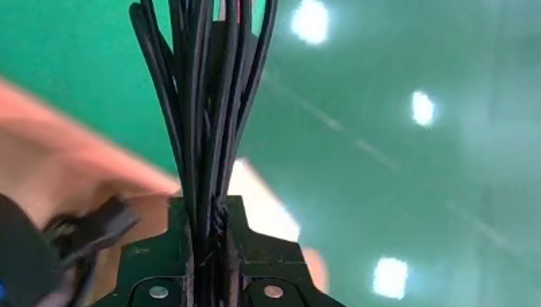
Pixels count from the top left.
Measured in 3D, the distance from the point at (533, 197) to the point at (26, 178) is two hundred fifty-six centimetres.
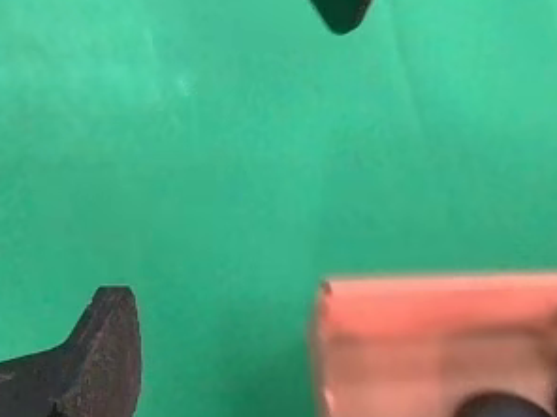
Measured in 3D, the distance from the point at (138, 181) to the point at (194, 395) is thirteen centimetres.
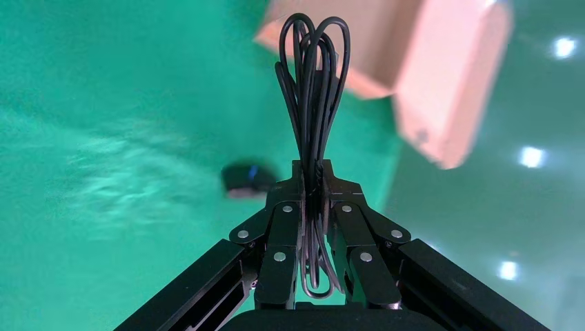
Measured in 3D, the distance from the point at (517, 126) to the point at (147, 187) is sixty-four centimetres.
